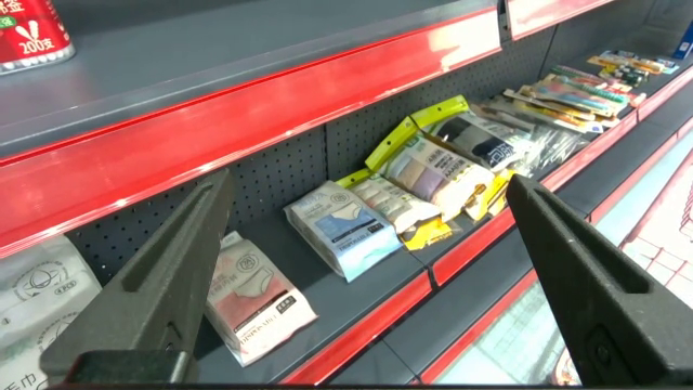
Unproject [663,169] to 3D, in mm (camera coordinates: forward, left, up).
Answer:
(1616, -1440, 162)

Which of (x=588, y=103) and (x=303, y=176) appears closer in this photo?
(x=303, y=176)

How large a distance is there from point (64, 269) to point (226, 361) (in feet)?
0.81

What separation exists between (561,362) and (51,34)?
1.11 m

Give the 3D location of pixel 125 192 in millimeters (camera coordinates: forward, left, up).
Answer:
(194, 121, 7)

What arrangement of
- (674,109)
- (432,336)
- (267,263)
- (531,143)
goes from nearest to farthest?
1. (267,263)
2. (531,143)
3. (432,336)
4. (674,109)

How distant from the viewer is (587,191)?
50.68 inches

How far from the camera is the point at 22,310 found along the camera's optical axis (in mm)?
428

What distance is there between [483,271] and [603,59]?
2.844ft

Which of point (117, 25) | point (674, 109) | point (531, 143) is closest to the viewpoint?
point (117, 25)

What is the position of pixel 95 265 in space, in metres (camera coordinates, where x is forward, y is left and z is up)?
(0.577, 0.408, -0.100)

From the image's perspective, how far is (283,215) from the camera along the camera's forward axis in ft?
2.35

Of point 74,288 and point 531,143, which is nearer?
point 74,288

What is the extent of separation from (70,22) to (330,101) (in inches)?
9.63

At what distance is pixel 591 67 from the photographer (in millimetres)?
1180

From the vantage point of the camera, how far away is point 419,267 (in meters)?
0.61

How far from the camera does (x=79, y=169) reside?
0.18 meters

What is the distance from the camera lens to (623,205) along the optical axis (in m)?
1.44

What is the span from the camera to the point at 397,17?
0.26 m

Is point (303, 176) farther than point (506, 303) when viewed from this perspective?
No

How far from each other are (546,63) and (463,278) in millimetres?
721

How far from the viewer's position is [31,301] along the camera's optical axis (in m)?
0.43

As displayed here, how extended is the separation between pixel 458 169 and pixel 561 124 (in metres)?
0.43
